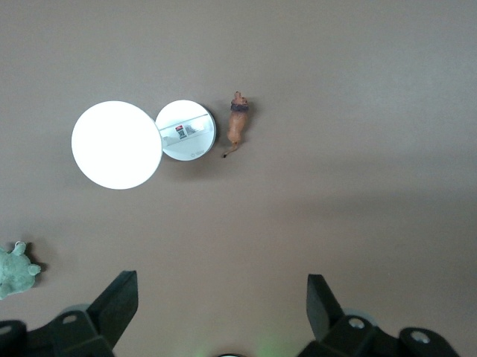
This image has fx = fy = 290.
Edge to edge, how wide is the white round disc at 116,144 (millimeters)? 117 mm.
